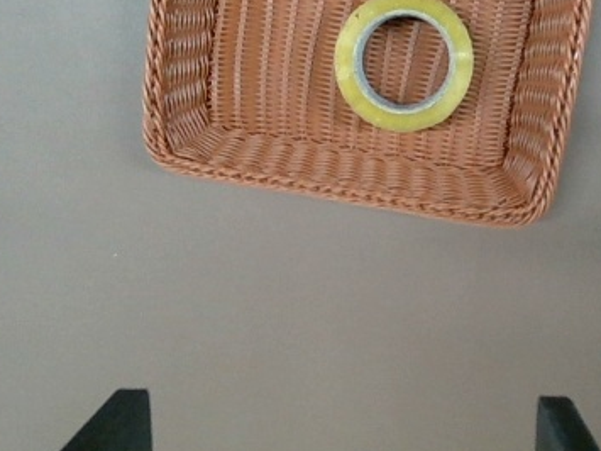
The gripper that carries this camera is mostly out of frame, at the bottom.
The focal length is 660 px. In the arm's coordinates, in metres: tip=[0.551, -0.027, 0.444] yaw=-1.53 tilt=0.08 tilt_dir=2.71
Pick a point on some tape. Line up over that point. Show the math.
Tape: at (407, 63)
Where the gripper would land: (392, 179)
Offset right in the picture: about 0.014 m
Offset up in the picture: about 0.099 m
Picture right, in the arm's axes = (cos(yaw), sin(yaw)) = (cos(-1.53), sin(-1.53)) = (0.041, -0.999)
Picture up, in the arm's axes = (-sin(yaw), cos(yaw)) = (0.999, 0.041)
Move = offset right * picture right + offset up * picture up = 0.014 * (0.041, -0.999) + 0.099 * (0.999, 0.041) = (0.099, -0.010) m
Target = tip + move = (0.551, -0.027) + (0.099, -0.010) = (0.650, -0.037) m
Distance to move = sqrt(0.099^2 + (-0.010)^2) = 0.100 m
Lined up before the move (within 0.02 m)? 0.100 >= 0.02, so no
